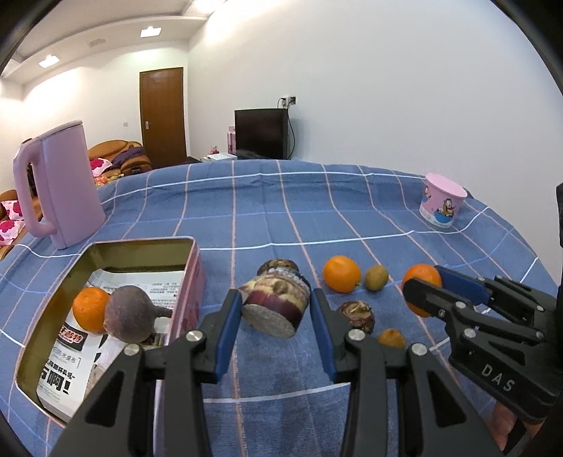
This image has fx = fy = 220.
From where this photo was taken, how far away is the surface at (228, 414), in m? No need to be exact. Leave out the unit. 0.11
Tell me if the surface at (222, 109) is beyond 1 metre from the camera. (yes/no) Yes.
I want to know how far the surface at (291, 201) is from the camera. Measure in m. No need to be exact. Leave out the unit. 0.38
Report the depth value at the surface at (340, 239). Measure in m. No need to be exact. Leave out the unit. 0.29
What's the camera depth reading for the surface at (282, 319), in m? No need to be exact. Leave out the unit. 0.10
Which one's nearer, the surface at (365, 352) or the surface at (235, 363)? surface at (365, 352)
